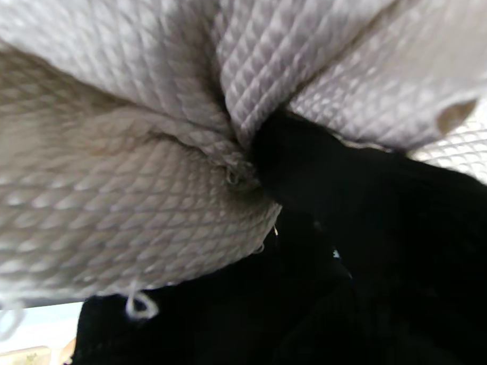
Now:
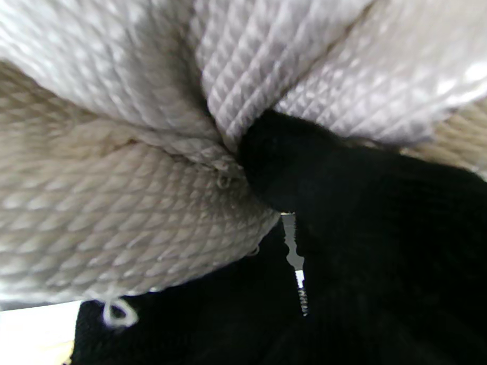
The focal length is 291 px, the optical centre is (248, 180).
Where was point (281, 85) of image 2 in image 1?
moved
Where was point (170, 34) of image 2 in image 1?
moved
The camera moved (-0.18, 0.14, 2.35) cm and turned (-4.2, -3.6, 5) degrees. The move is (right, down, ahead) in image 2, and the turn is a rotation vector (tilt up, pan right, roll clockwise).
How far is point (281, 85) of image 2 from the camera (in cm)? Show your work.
Same point in image 1: it moved, so can't triangulate
Estimated depth: about 7.3 cm
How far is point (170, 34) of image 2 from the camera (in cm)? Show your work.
Same point in image 1: it moved, so can't triangulate
Estimated depth: about 6.4 cm
